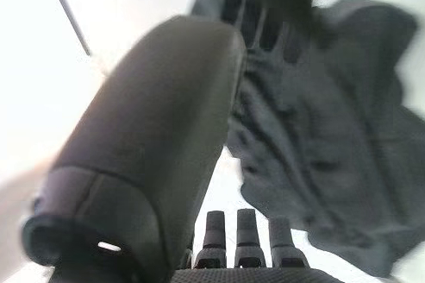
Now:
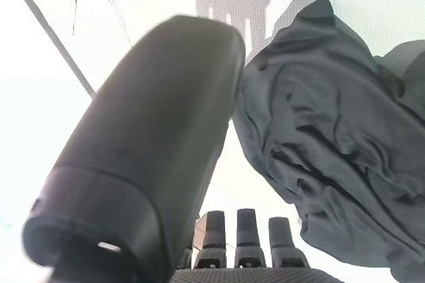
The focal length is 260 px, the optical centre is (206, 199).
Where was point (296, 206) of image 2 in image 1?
[240, 161]
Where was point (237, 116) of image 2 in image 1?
hidden
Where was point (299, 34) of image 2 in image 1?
out of view
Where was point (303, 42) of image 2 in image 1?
out of view
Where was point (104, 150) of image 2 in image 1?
on the gripper
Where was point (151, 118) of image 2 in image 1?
on the gripper
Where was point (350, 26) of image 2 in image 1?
out of view
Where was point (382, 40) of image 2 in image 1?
out of view
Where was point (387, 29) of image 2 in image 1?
out of view
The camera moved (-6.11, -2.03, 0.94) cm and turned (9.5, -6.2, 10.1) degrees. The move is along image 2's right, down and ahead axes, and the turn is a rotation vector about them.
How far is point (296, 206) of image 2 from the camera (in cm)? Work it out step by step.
In image 1: (240, 161)
Lens distortion: small
Corrected for the turn = (240, 161) rotated by (-9.5, 6.2, -10.1) degrees = (265, 196)
Parallax in x = 265 - 296 = -31 px
Pixels from centre = 265 - 206 = 59 px
Depth = (focal length * move right - pixels from centre * move ahead) / parallax = (260 * (-6.11) - 59 * 0.94) / (-31) = (-1588.6 - 55.46) / (-31) = -1644.06 / (-31) = 53.0 cm
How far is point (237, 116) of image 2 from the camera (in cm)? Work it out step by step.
In image 1: hidden, so can't triangulate
Estimated depth ~ 47.3 cm
